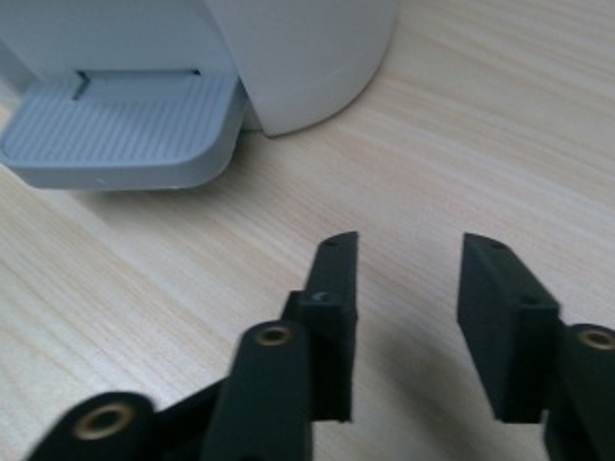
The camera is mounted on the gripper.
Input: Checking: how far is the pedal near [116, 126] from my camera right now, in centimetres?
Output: about 13 cm
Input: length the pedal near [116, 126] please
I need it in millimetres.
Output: about 69 mm
